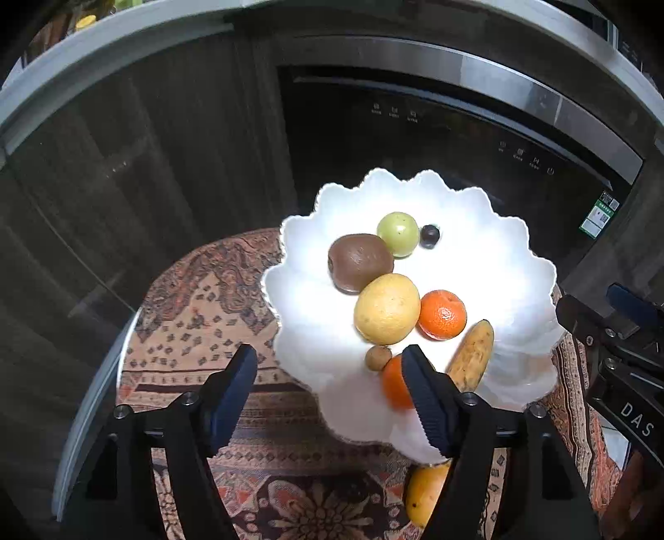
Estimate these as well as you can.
Input: narrower than 3cm, the yellow fruit seen at (386,314)?
Output: no
Input: Along the viewing direction, how far away is the green fruit seen at (397,229)?
Output: 25.0cm or so.
Input: Need the closer of the white scalloped plate seen at (482,259) and the yellow fruit seen at (386,314) to the camera.
Output: Looks like the yellow fruit.
